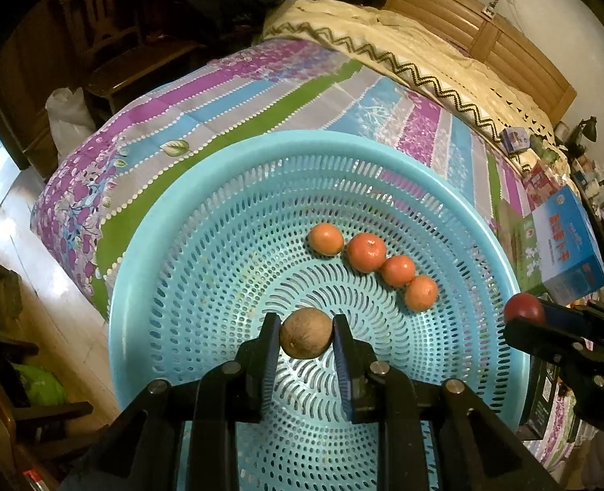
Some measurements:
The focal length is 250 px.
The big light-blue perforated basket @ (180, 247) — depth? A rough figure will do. 158 mm.
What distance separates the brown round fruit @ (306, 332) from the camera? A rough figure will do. 104 mm.
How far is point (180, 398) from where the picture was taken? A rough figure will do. 65 mm.
